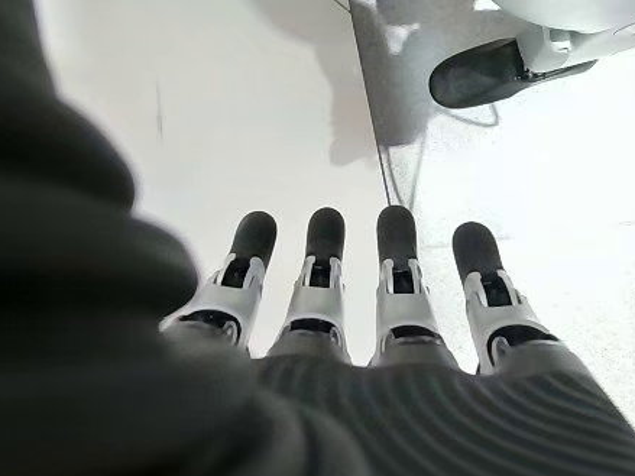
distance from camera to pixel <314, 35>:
0.359m.
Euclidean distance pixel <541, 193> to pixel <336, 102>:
0.274m.
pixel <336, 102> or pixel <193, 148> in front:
Pixel <193, 148>.
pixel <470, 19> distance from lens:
0.483m.
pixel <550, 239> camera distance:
0.496m.
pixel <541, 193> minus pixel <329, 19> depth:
0.099m.
